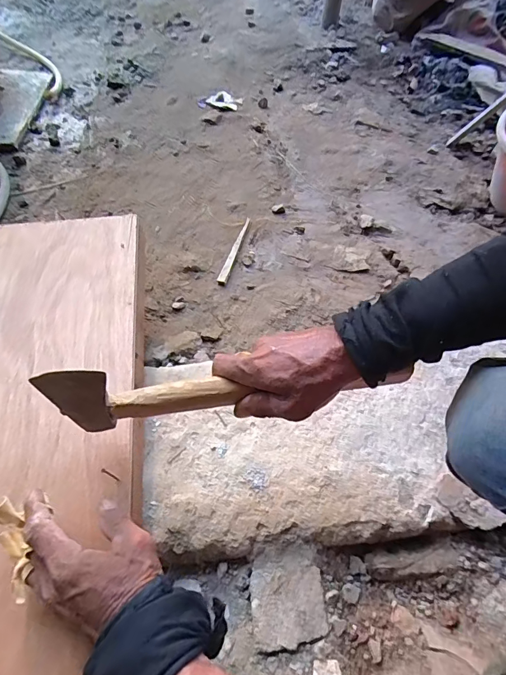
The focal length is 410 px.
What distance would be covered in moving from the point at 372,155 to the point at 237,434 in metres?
0.893

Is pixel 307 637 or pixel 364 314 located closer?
pixel 364 314

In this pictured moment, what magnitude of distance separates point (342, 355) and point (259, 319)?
0.380 metres

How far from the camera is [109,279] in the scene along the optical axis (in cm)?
58.7

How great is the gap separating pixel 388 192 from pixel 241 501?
0.824 m

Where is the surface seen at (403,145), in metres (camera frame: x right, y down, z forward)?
(0.433, -0.553, 1.180)

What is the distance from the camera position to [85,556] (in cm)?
31.8

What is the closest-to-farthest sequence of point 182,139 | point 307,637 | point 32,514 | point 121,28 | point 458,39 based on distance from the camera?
1. point 32,514
2. point 307,637
3. point 182,139
4. point 458,39
5. point 121,28

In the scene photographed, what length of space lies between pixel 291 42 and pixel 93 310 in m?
1.478

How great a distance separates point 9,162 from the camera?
101.7 cm

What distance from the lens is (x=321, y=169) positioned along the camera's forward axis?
104.3 centimetres

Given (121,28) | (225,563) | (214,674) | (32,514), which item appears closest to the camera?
(214,674)

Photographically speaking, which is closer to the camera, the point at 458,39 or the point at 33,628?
the point at 33,628

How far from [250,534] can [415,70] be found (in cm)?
164.9

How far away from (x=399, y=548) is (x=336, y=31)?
1797 mm

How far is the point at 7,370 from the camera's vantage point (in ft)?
1.621

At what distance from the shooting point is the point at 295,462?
19.79 inches

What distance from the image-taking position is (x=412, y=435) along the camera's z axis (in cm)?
52.9

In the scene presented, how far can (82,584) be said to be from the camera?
307 millimetres

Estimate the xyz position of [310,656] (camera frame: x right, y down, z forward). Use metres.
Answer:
(0.059, 0.324, 0.415)

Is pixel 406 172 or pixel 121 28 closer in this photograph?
pixel 406 172

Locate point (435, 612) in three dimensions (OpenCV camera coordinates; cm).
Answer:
(19.9, 30.0, 44.7)

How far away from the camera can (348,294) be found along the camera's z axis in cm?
77.4
